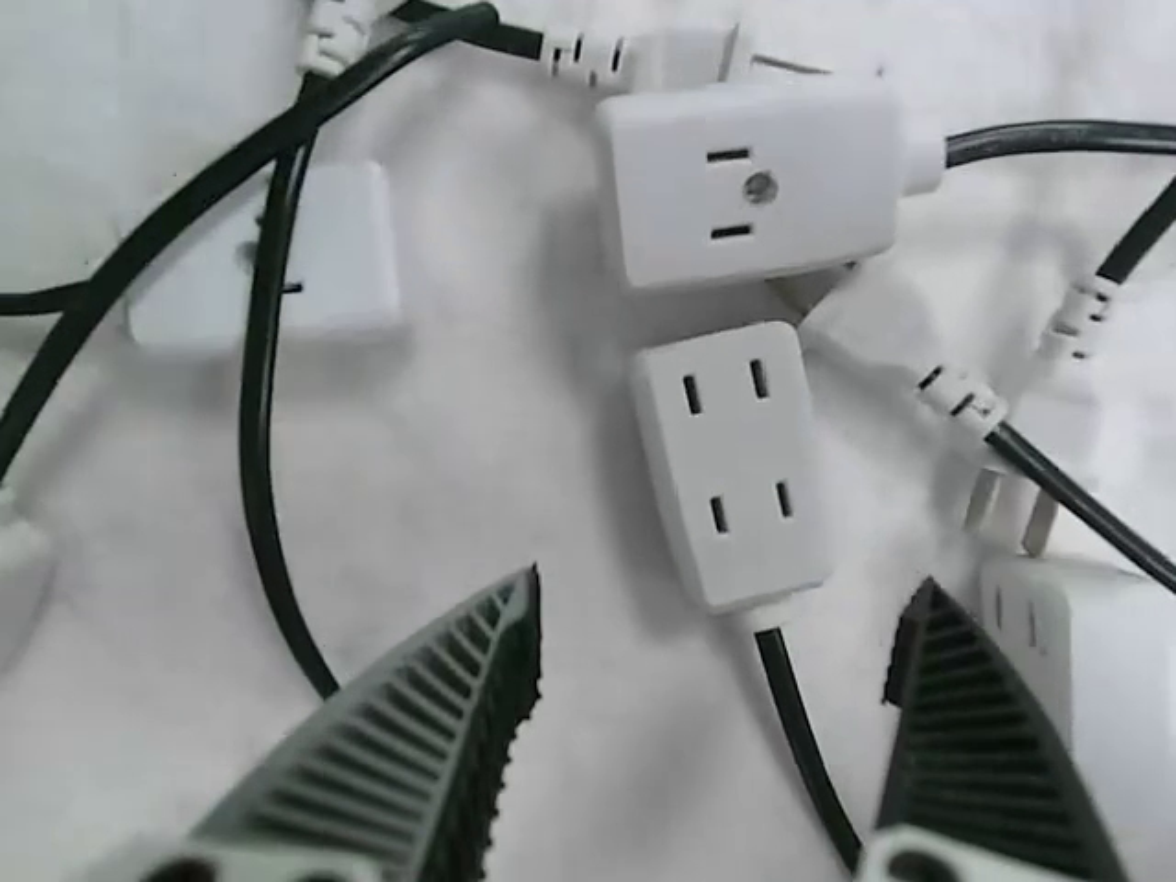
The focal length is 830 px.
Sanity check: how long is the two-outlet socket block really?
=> Somewhere around 4.5 cm.
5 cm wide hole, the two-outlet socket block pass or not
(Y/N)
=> Y
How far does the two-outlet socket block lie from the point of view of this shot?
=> It's roughly 13.2 cm from the lens.
